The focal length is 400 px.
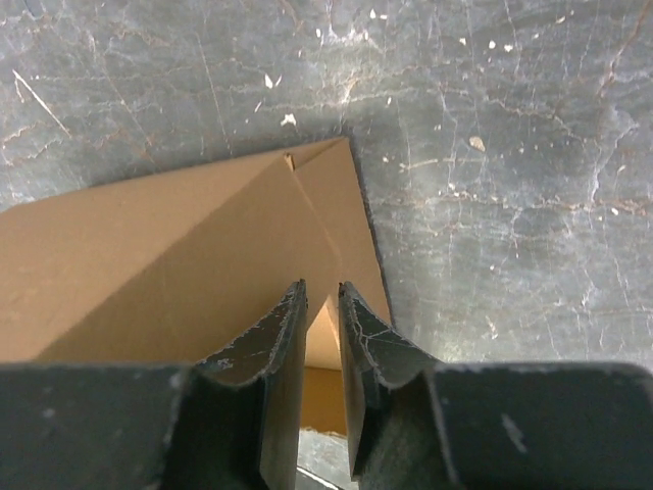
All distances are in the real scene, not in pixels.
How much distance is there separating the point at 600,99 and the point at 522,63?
0.038 m

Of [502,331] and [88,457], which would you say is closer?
[88,457]

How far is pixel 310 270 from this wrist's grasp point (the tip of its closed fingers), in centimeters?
4.4

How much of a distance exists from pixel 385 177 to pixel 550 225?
9.4 centimetres

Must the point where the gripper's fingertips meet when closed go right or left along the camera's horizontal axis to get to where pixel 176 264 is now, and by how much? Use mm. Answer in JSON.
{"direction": "left", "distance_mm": 48}

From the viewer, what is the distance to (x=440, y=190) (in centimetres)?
22.8

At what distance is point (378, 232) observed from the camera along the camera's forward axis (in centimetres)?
25.6

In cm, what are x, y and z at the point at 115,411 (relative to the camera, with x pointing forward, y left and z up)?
(3.2, 1.7, -1.3)

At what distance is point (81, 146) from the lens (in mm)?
332

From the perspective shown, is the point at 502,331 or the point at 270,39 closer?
the point at 270,39

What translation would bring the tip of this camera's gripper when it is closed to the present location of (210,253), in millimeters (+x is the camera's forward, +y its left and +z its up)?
(-6, 40, 14)

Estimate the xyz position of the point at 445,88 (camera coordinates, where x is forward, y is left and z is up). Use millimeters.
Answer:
(203, -61, 81)

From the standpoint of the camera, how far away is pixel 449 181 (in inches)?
8.80

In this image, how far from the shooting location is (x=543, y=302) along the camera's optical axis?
0.233m

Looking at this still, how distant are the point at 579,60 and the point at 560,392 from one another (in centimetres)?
19.6

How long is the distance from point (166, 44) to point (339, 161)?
0.142 meters

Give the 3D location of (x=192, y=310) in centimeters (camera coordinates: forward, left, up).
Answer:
(13.3, 4.5, -2.2)

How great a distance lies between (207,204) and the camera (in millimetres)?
158

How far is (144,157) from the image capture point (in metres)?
0.308

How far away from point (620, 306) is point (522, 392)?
235 millimetres

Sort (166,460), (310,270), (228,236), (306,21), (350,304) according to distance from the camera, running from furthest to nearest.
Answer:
(306,21) → (310,270) → (228,236) → (350,304) → (166,460)

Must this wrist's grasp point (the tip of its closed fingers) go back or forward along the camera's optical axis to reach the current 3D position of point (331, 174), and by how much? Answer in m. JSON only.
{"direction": "forward", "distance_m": 0.067}

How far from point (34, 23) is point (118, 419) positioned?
374 mm

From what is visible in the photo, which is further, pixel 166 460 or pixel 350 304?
pixel 350 304

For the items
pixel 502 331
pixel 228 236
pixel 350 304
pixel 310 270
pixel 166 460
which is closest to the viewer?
pixel 166 460

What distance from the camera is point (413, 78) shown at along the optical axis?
20.7 centimetres

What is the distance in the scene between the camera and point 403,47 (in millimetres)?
202
